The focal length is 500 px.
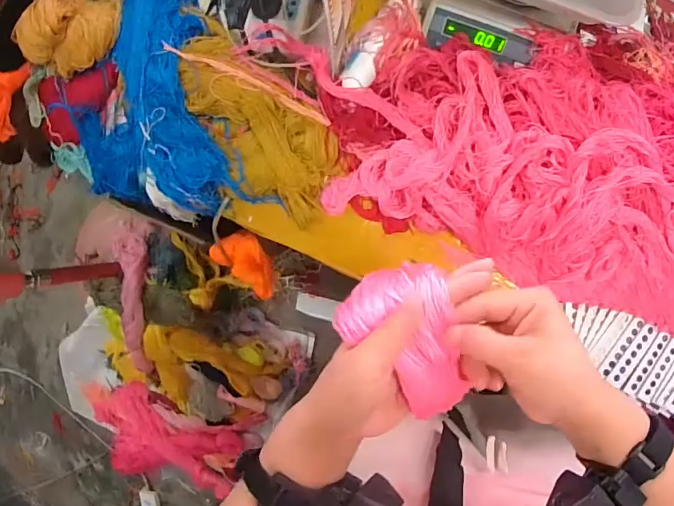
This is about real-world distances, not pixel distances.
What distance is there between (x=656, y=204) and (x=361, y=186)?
1.164 feet

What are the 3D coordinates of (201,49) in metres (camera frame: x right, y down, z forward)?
(-0.166, -0.233, 0.530)

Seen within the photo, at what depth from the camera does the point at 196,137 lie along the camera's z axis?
558mm

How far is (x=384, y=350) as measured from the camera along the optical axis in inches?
10.42

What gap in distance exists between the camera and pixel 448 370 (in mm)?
289

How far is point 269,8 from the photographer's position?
54.6cm

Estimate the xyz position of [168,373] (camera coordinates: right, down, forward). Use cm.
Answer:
(-41.5, 29.2, 112.9)

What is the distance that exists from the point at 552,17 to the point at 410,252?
1.115ft

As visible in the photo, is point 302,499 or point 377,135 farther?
point 377,135

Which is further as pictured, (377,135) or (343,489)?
(377,135)

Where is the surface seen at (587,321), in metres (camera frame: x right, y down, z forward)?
(0.318, 0.092, 0.572)

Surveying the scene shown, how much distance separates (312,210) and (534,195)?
0.258 metres

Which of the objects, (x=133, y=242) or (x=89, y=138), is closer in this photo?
(x=89, y=138)

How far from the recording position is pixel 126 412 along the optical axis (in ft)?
3.854

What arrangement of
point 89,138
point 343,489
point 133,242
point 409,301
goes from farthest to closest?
point 133,242 > point 89,138 > point 343,489 > point 409,301

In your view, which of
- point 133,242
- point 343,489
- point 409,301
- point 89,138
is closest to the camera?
point 409,301

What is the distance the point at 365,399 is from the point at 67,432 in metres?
1.332

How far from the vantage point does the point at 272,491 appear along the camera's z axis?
0.290 meters

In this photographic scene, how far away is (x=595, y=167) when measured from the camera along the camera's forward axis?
484 mm

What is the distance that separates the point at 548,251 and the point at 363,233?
8.71 inches

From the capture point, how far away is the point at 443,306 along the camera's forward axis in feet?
0.913

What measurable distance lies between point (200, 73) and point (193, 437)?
0.963 metres

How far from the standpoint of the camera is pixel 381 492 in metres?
0.298
